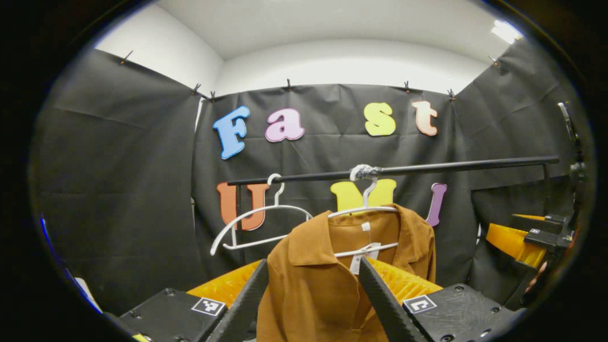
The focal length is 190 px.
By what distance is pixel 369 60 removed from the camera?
142.1cm

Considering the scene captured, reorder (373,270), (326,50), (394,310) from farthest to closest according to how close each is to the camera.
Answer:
1. (326,50)
2. (373,270)
3. (394,310)

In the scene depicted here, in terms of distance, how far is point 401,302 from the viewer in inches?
2.56

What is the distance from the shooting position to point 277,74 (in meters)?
1.71

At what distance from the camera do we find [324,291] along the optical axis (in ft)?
0.83

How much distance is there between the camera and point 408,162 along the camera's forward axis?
840mm

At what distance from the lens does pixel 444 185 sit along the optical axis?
74.8 cm

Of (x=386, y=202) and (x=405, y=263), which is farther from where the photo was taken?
(x=386, y=202)

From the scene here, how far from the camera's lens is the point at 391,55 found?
1.28 m

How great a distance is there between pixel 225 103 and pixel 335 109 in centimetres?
72.7

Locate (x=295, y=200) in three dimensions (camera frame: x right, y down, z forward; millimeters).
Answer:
(-45, 164, 890)

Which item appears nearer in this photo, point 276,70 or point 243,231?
point 243,231

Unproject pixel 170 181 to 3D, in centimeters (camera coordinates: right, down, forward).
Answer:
(-73.4, 4.8, 80.8)

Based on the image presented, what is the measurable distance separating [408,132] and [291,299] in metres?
0.99

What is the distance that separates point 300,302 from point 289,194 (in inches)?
26.47

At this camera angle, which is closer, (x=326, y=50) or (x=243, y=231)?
(x=243, y=231)

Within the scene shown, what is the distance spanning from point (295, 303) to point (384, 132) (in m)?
0.93

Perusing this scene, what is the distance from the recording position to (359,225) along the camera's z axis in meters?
0.32

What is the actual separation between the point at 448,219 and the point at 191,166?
1487mm

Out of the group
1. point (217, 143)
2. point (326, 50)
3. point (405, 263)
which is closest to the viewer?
point (405, 263)

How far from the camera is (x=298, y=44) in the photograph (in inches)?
70.03

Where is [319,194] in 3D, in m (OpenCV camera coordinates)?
(0.074, 0.131, 0.884)

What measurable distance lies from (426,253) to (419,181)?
66.2 cm
